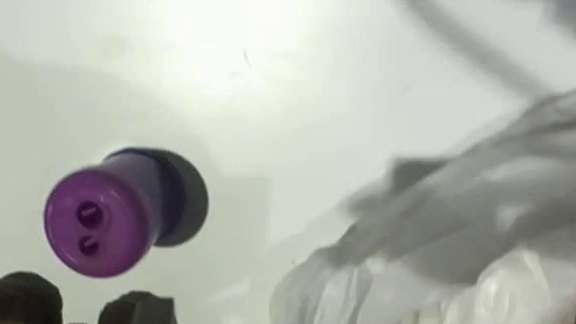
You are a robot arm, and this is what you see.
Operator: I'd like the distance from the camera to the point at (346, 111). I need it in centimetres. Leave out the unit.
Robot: 32.7
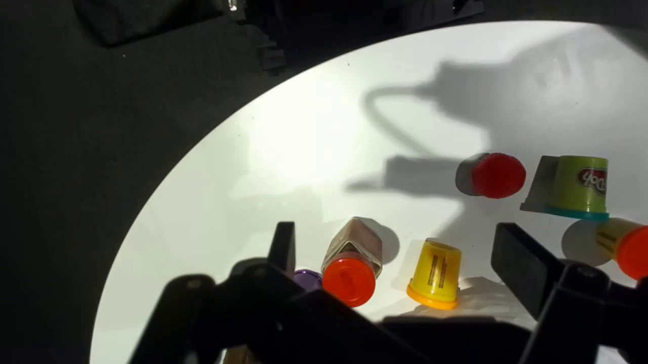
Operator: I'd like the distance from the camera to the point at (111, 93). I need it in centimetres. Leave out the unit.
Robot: 106.9
